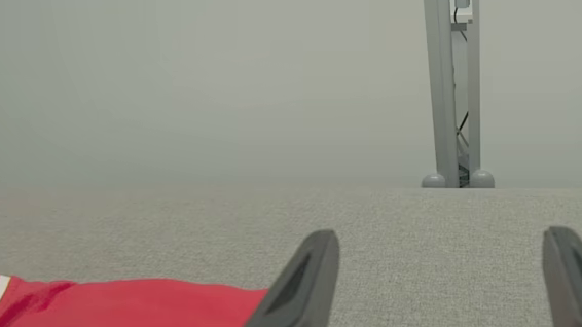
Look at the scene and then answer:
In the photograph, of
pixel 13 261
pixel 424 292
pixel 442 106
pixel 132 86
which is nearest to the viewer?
pixel 424 292

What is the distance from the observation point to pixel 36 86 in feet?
3.104

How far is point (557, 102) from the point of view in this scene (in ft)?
2.230

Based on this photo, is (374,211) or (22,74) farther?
(22,74)

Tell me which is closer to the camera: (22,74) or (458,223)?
(458,223)

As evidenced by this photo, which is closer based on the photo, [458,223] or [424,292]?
[424,292]

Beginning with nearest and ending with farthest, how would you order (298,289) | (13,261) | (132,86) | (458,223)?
(298,289) → (458,223) → (13,261) → (132,86)

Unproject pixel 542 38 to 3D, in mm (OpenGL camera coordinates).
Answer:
(342, 178, -656)

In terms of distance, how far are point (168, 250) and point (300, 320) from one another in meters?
0.400

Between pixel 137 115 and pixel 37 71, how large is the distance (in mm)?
164

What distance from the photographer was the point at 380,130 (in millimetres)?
791

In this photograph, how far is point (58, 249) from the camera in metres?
0.523

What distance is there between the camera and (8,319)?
1.201 feet

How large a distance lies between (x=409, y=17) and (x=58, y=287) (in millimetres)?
537

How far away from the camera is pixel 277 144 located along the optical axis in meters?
0.858

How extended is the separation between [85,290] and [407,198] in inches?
10.49

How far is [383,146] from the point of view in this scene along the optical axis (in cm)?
80.2

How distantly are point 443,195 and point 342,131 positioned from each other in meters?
0.357

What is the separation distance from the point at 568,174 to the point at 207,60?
581mm

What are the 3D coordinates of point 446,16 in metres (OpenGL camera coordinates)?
(0.214, 0.208, -0.697)

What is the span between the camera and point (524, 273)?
33.2 centimetres

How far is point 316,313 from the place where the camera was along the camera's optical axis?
0.091 metres

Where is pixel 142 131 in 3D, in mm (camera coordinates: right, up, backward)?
(-232, 51, -924)
